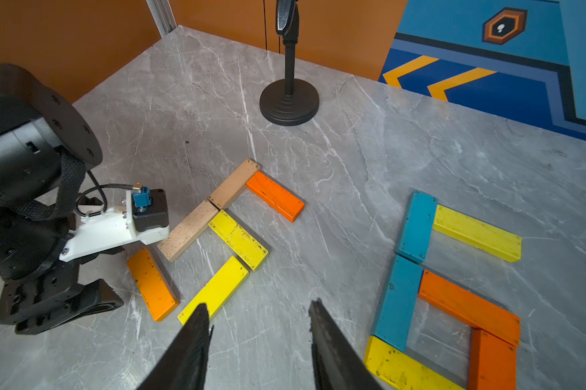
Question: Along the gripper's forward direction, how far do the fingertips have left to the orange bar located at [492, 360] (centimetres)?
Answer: I'd say 6.3 cm.

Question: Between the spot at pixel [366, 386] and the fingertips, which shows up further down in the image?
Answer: In the image, the spot at pixel [366, 386] appears further down.

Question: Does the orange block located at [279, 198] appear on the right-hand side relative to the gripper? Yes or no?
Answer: yes

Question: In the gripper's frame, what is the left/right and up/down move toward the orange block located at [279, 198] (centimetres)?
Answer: The sideways and vertical offset from the gripper's axis to the orange block located at [279, 198] is 2.5 cm to the right and 7.1 cm down.

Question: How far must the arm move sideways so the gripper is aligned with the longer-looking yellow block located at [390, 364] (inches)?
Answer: Just about 5.0 in to the right.

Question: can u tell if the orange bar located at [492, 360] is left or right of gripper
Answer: From what I can see, right.

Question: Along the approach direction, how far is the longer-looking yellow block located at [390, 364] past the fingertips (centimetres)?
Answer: 6.4 cm forward.

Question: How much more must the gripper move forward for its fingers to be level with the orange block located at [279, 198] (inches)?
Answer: The orange block located at [279, 198] is 8.8 in ahead.

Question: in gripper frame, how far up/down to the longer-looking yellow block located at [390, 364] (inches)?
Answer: The TCP, moving up or down in the gripper frame to center on the longer-looking yellow block located at [390, 364], needs to go 6.2 in down.

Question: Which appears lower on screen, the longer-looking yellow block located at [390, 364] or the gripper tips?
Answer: The longer-looking yellow block located at [390, 364] is lower in the image.

